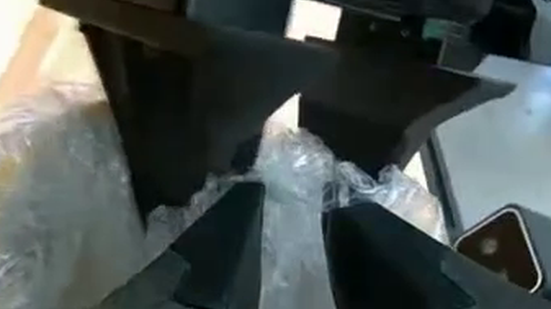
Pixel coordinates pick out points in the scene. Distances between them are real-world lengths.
Measure the point at (278, 138) to the point at (535, 4), straight line.
Answer:
7.1 centimeters.
How much distance separates the camera from the point at (432, 26)?
Answer:
13.8 centimeters.
How far away from the viewer does the point at (278, 138) sit?
Answer:
11.1 centimeters.
Am I right that the point at (131, 12) is closer to the camera than the point at (2, 30), or not? (yes/no)
Answer:
Yes.
Given 20 centimeters, is the point at (363, 278) nearer the camera than that? (yes/no)
Answer:
Yes.
The point at (535, 4) or the point at (393, 72), farther from camera?
Answer:
The point at (393, 72).
Between the point at (131, 12) and the point at (432, 26), how far is it?
Answer:
8.2 centimeters.
Estimate the true distance between the point at (393, 72) and the point at (2, 30).
Answer:
16.4 centimeters.
